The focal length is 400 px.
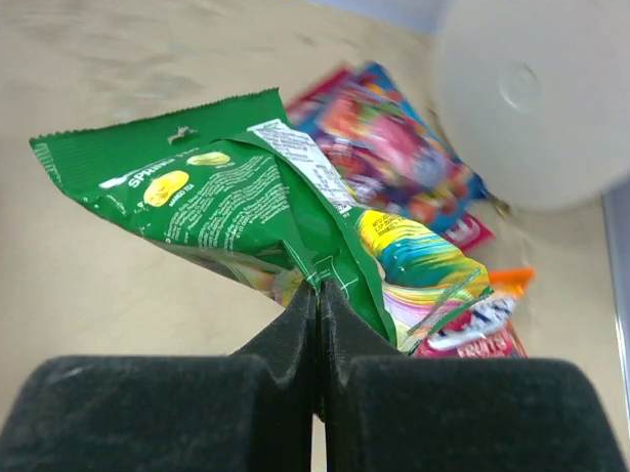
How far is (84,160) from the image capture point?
0.148 metres

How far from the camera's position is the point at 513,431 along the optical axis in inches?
1.19

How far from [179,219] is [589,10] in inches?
12.42

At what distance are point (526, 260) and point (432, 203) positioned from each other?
0.168m

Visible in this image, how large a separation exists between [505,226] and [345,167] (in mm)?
242

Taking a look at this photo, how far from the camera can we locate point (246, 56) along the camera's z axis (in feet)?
1.581

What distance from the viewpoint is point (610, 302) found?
1.452 feet

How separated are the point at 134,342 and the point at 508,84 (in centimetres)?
40.4

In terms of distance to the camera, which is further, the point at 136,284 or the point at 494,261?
the point at 494,261

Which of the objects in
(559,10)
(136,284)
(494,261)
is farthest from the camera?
(494,261)

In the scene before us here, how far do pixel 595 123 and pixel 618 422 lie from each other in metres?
0.305

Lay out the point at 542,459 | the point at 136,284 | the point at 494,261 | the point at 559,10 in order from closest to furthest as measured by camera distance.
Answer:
the point at 542,459, the point at 559,10, the point at 136,284, the point at 494,261

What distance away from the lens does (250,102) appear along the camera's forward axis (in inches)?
7.40

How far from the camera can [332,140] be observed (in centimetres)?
32.1

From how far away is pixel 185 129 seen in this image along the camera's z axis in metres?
0.169

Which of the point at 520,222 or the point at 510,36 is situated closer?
the point at 510,36

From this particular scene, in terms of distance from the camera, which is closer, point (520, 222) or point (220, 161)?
point (220, 161)

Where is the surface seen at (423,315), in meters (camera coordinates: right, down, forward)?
(0.041, 0.030, 0.151)

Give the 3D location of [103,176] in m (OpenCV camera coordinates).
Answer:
(-0.078, -0.022, 0.149)

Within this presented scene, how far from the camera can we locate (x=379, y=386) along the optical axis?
0.108 ft

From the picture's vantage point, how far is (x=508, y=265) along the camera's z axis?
43.6cm

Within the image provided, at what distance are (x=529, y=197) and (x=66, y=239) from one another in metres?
0.440

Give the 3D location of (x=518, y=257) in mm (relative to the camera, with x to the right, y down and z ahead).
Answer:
(228, 24, 442)
